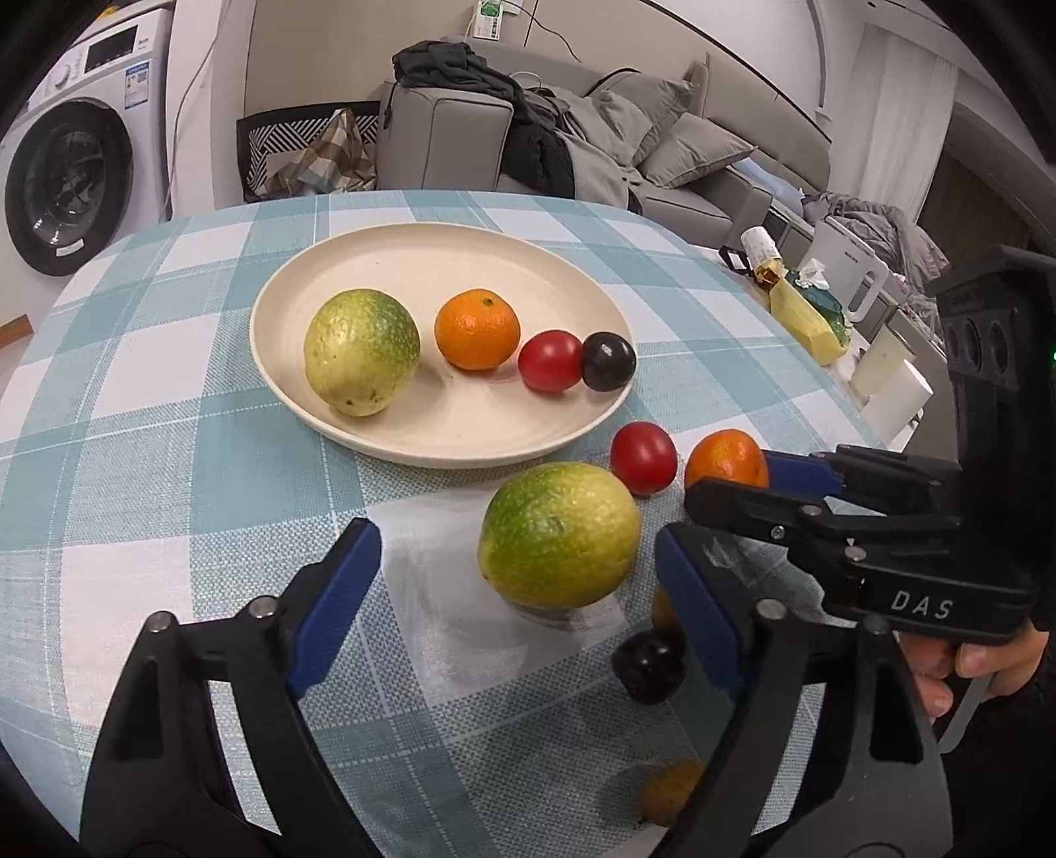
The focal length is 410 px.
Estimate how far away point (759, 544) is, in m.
0.168
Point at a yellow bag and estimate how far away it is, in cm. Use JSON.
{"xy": [806, 311], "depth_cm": 50.6}
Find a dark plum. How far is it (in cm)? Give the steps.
Pixel: (609, 362)
Endpoints: (609, 332), (609, 391)
Size in the image = 391 - 332 = 59 px
Real size ≈ 2.6 cm
Distance from the camera = focal length · real size / size in the image = 410 · 2.6 / 59 = 18.1 cm
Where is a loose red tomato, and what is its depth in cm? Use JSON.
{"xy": [642, 457], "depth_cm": 15.9}
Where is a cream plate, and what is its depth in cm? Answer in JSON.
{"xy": [410, 264], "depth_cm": 24.8}
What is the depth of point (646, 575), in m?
0.148
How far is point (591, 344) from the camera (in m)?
0.175
